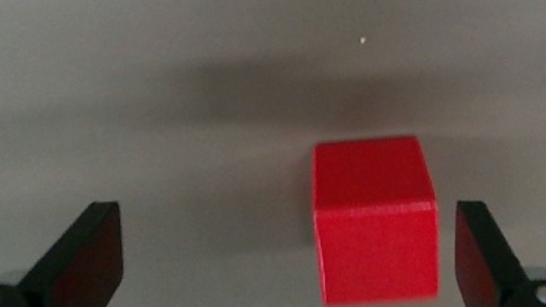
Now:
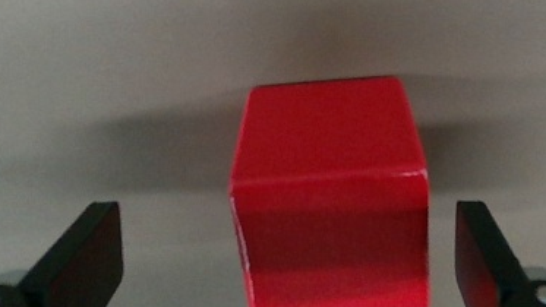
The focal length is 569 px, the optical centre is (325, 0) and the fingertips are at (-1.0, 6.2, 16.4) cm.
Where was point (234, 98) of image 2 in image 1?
[302, 151]
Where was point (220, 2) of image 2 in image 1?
[286, 77]
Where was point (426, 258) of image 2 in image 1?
[436, 260]
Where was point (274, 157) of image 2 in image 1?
[335, 193]
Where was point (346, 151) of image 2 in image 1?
[383, 191]
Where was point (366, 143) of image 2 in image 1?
[396, 186]
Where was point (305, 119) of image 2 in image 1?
[354, 167]
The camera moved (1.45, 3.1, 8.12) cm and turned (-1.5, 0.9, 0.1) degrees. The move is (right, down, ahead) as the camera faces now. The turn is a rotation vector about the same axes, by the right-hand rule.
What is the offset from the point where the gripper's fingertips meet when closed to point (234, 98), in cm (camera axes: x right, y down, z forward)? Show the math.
Match in image 1: (302, 151)
Lens distortion: small
Corrected for the turn = (302, 151) rotated by (1.5, -0.9, -0.1) degrees = (293, 135)
Parallax in x = 293 - 234 = 59 px
Pixels from centre = 293 - 325 = -32 px
Depth = (focal length · move right - pixels from centre · move ahead) / parallax = (569 · 1.45 - (-32) · 8.12) / 59 = (825.05 - (-259.84)) / 59 = 1084.89 / 59 = 18.4 cm
Right of the camera = (x - centre x) · depth / focal length = (234 - 325) · 18.4 / 569 = -2.9 cm
Down from the camera = (y - centre y) · depth / focal length = (98 - 0) · 18.4 / 569 = 3.2 cm
Offset = (right, down, depth) - fingertips = (-2.9, 3.2, 18.4) - (-1.0, 6.2, 16.4) = (-1.9, -3.0, 2.0) cm
Between the fingers? no
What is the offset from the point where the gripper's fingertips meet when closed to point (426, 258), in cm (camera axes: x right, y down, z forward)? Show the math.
Match in image 1: (436, 260)
Lens distortion: small, but the point shifts too little to triangulate reliably
Depth ≈ 14.4 cm
Right of the camera = (x - centre x) · depth / focal length = (426 - 325) · 14.4 / 569 = 2.6 cm
Down from the camera = (y - centre y) · depth / focal length = (258 - 0) · 14.4 / 569 = 6.5 cm
Offset = (right, down, depth) - fingertips = (2.6, 6.5, 14.4) - (-1.0, 6.2, 16.4) = (3.6, 0.3, -2.0) cm
Between the fingers? maybe
